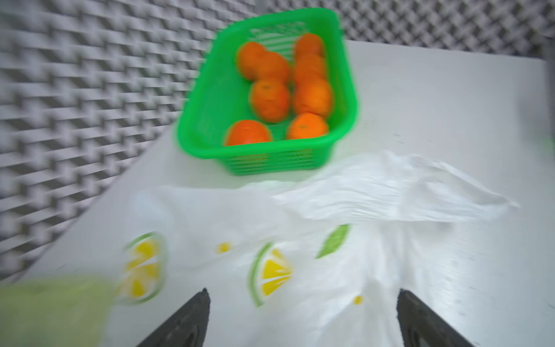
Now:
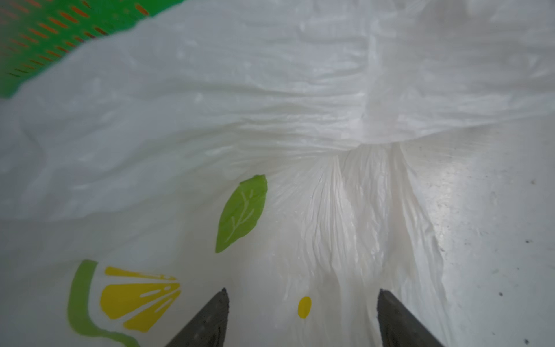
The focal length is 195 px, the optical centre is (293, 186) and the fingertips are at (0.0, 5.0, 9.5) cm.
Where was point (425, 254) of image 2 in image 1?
[421, 278]
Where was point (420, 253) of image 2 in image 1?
[419, 276]
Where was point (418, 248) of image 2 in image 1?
[418, 273]
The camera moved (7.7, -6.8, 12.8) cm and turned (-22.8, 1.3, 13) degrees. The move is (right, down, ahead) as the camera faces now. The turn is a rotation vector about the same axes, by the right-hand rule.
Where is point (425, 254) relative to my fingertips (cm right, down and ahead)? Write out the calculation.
Same point in image 1: (421, 278)
Lens distortion: small, but non-square pixels can throw off triangulation
Depth by eye ≈ 12.1 cm
Right of the camera ≈ 8.1 cm
Down from the camera ≈ 3.9 cm
From the fingertips = (right, down, depth) - fingertips = (8.1, 3.9, 12.1) - (0.0, 5.0, 9.5) = (8.1, -1.1, 2.6) cm
Would the fingertips close on that exact spot? no
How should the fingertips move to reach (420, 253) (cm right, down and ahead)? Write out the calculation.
Same point in image 1: (419, 276)
Lens distortion: small
Corrected for the turn = (419, 276) rotated by (22.8, -1.3, -13) degrees = (412, 166)
Disparity in y = 166 - 253 = -87 px
Pixels from centre = 166 - 186 = -20 px
Depth = (focal length * move down - pixels from centre * move ahead) / disparity = (195 * (-6.8) - (-20) * 12.8) / (-87) = (-1326 - (-256)) / (-87) = -1070 / (-87) = 12.3 cm
Right of the camera ≈ 7.9 cm
Down from the camera ≈ 3.9 cm
From the fingertips = (right, down, depth) - fingertips = (7.9, 3.9, 12.3) - (0.0, 5.0, 9.5) = (7.9, -1.1, 2.8) cm
Would the fingertips close on that exact spot? no
